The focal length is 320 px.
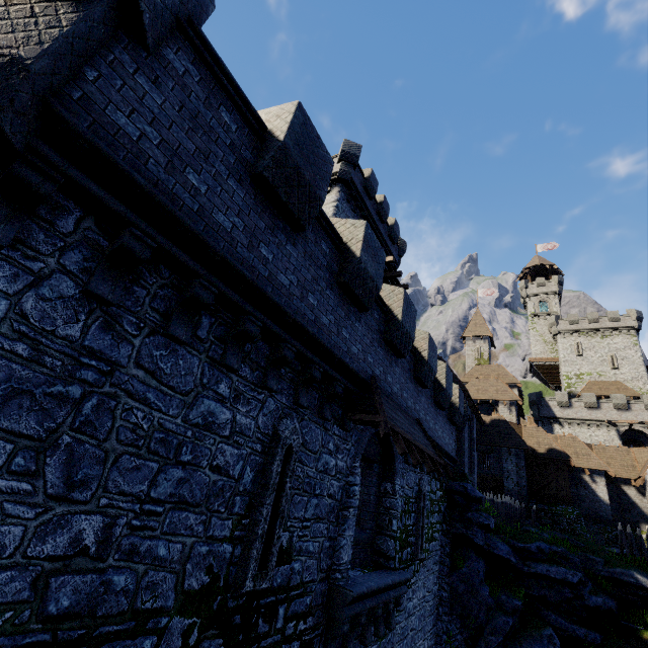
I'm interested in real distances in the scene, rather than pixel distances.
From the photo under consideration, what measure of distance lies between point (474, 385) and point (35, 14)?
42.7 meters

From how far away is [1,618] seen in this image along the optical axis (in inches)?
109

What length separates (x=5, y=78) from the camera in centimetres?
267

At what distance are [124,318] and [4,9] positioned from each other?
2914 millimetres

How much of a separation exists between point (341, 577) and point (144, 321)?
6.77 metres

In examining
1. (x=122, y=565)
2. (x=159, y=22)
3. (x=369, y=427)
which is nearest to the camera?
(x=122, y=565)

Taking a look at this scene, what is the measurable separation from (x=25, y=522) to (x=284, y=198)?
16.7 feet

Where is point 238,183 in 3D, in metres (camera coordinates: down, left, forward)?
(-2.16, 1.32, 4.99)

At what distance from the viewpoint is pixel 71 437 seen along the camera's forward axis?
3.27m

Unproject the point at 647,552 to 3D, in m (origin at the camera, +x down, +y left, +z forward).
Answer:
(15.26, -21.62, 21.66)

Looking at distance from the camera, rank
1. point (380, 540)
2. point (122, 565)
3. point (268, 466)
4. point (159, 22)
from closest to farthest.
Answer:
1. point (122, 565)
2. point (159, 22)
3. point (268, 466)
4. point (380, 540)

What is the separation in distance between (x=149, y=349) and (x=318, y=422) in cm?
411

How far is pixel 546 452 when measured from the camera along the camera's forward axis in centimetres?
2927

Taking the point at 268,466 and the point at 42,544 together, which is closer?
the point at 42,544

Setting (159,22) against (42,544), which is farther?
(159,22)

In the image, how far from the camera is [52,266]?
10.6 feet

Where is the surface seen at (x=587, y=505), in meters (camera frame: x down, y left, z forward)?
(16.03, -23.26, 28.58)

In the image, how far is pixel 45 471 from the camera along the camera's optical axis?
10.1ft

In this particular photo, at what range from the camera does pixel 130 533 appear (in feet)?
12.0

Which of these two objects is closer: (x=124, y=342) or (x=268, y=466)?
(x=124, y=342)

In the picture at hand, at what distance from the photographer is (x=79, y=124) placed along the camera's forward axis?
314 centimetres

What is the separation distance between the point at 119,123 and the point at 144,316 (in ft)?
7.04

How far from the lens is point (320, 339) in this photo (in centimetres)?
654
